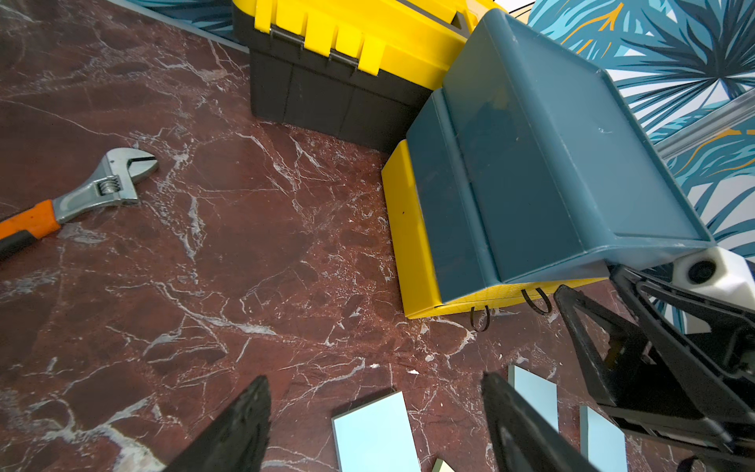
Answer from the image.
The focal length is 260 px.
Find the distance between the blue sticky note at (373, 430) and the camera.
around 26.1 cm
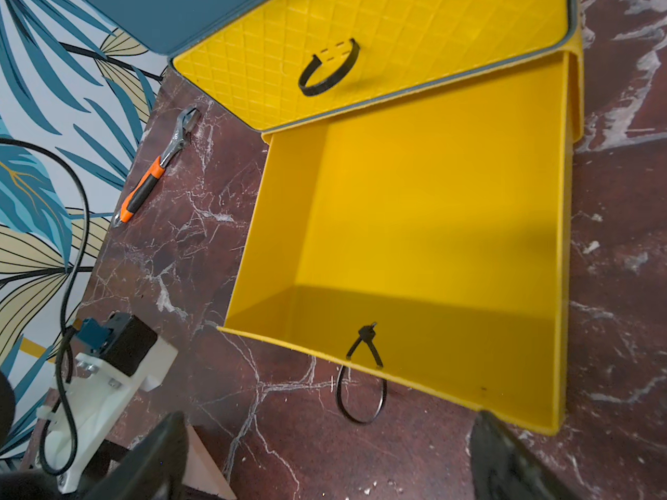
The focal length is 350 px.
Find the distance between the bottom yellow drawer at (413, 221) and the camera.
around 24.0 cm
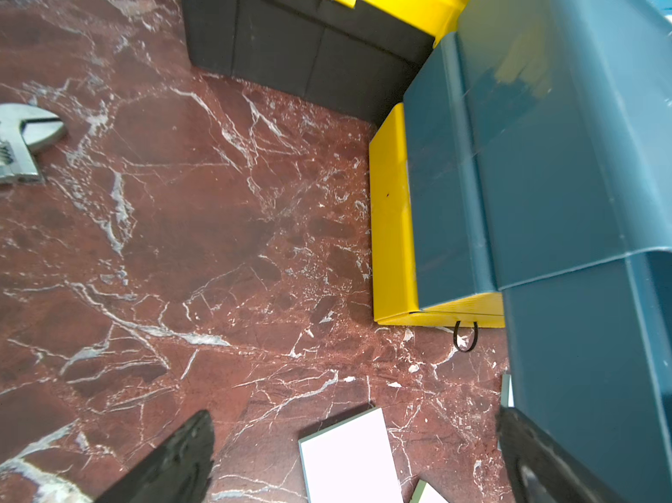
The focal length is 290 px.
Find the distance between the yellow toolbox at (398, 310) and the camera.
around 25.0 cm
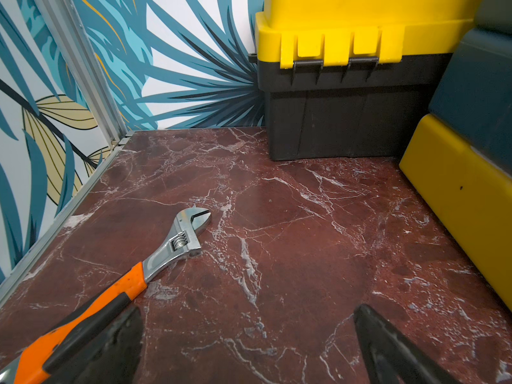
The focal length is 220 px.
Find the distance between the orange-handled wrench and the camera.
around 15.9 cm
